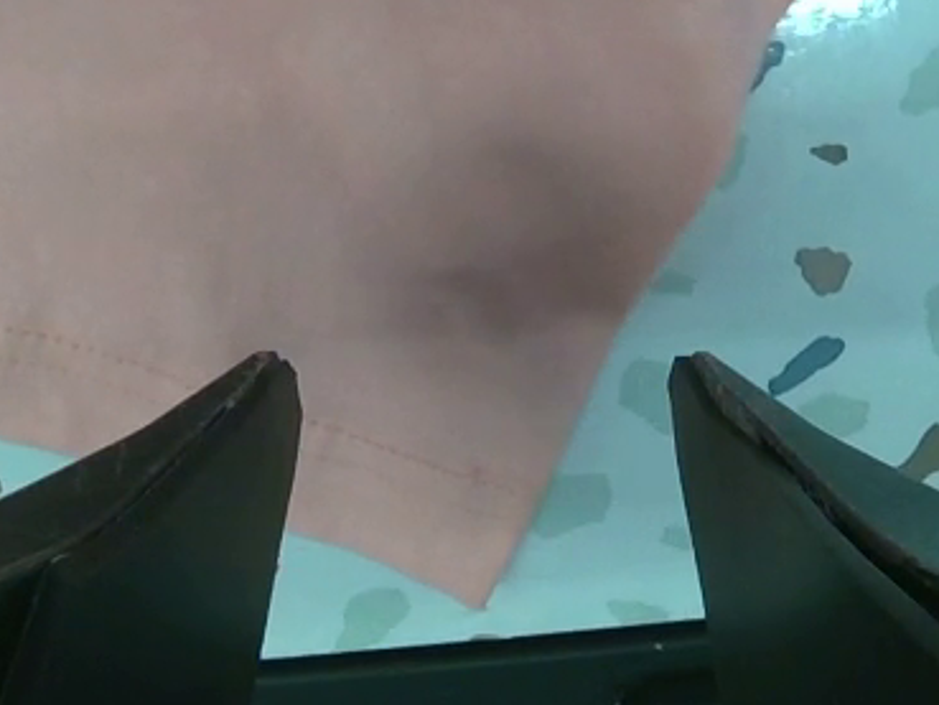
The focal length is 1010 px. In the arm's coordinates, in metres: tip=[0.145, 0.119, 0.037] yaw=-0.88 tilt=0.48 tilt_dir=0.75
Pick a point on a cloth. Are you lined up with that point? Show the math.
Cloth: at (156, 6)
Spot straight below the gripper: (488, 290)
Gap right in the image ≈ -0.052 m
Gap up in the image ≈ 0.050 m
Image right, in the arm's axes = (cos(yaw), sin(yaw)) = (cos(-0.88), sin(-0.88)) = (0.637, -0.771)
Image up, in the arm's axes = (-sin(yaw), cos(yaw)) = (0.771, 0.637)
Move = gap right · image right + gap up · image up = -0.052 · (0.637, -0.771) + 0.050 · (0.771, 0.637) = (0.005, 0.072) m
Target = tip + move = (0.145, 0.119) + (0.005, 0.072) = (0.150, 0.191) m
Distance to move = √(0.005² + 0.072²) = 0.072 m
Lined up (within 0.02 m)? 0.072 ≥ 0.02, so no
